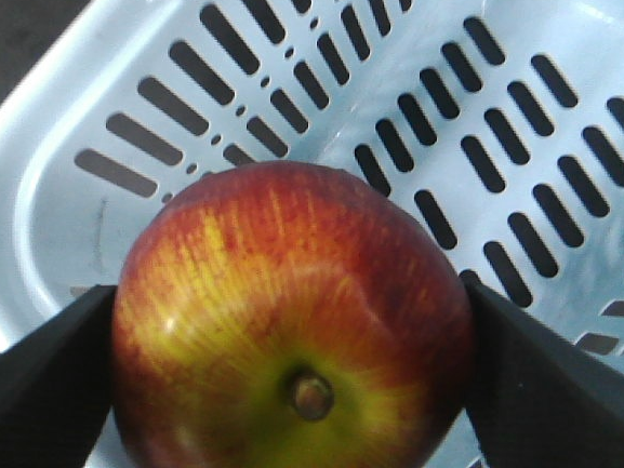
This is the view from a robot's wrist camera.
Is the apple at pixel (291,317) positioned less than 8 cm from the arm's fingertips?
Yes
